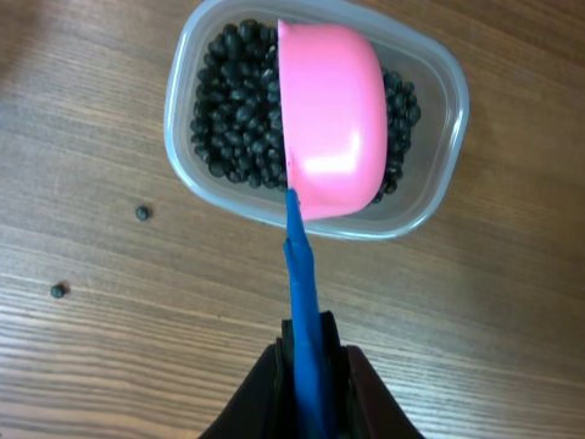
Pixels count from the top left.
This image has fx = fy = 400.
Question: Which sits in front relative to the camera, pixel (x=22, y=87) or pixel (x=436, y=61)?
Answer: Between pixel (x=22, y=87) and pixel (x=436, y=61), the lens is nearest to pixel (x=436, y=61).

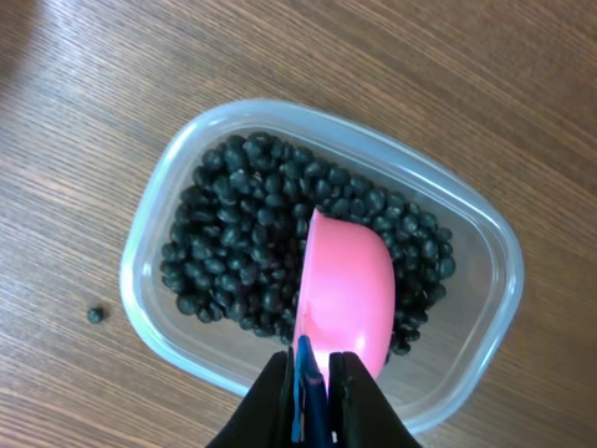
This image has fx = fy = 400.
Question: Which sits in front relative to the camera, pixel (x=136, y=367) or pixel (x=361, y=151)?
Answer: Between pixel (x=136, y=367) and pixel (x=361, y=151), the lens is nearest to pixel (x=361, y=151).

